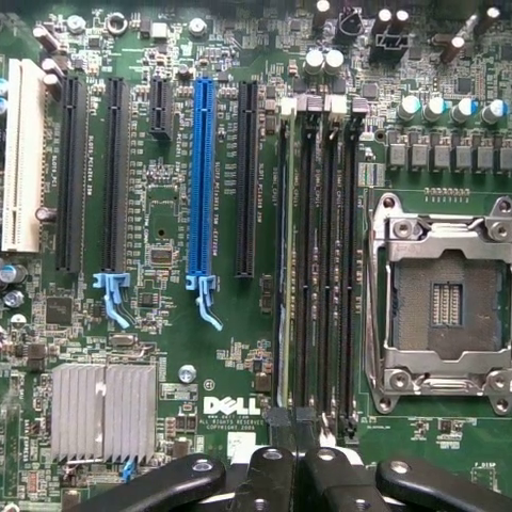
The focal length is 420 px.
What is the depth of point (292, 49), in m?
0.203
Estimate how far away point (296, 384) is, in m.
0.196
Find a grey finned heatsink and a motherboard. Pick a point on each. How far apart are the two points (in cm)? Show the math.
Grey finned heatsink: pixel (104, 404), depth ≈ 19.3 cm
Motherboard: pixel (241, 210), depth ≈ 19.7 cm
Gap in the image plane ≈ 11.0 cm
Depth gap = 19.7 - 19.3 = 0.4 cm
Straight-line distance = √(gap in the image plane² + depth gap²) = √(11.0² + 0.4²) = 11.0 cm
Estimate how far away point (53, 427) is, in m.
0.190
